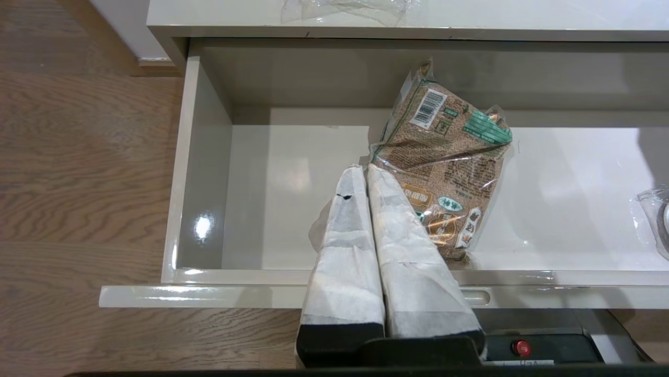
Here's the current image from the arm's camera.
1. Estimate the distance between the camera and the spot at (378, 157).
About 52.0 cm.
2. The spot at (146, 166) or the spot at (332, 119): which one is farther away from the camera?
The spot at (146, 166).
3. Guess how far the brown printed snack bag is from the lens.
About 50.5 cm.
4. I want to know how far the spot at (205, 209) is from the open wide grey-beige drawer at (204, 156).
About 6.9 cm.
